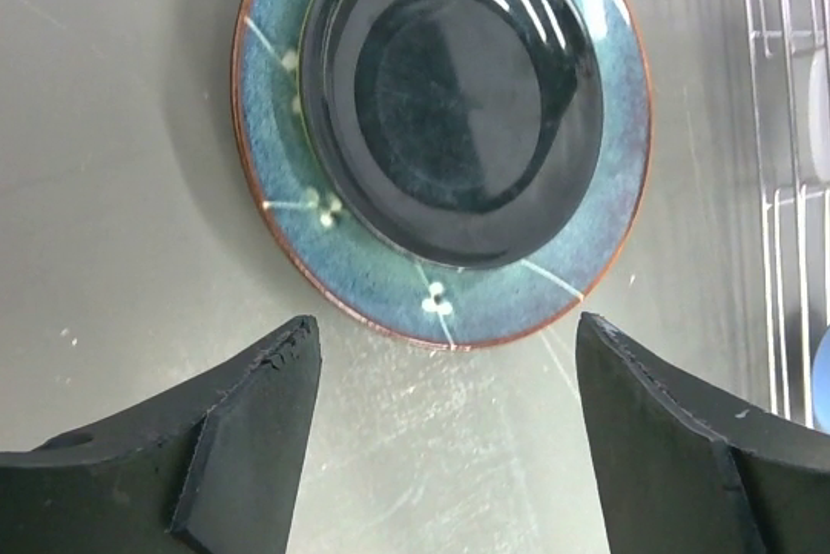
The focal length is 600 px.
Q: With respect to the image's vertical axis, is the dark teal plate @ (439,255) displaced down or up from the light blue cup?
A: Up.
Q: For the light blue cup, the stationary target, which direction must the dark teal plate @ (439,255) be moved horizontally in the image?
A: Right.
Q: Given that the light blue cup won't move, must the teal speckled plate @ (408,296) go left or right to reach it?
A: Right.
Q: Say the robot moves its gripper 4 cm forward in the direction it's pointing. Would the fingertips end up short of where they'd be level with the teal speckled plate @ (408,296)? (Y/N)
A: Y.
Q: To be at the light blue cup, must the teal speckled plate @ (408,296) go farther from the camera or closer to it?
A: Farther.
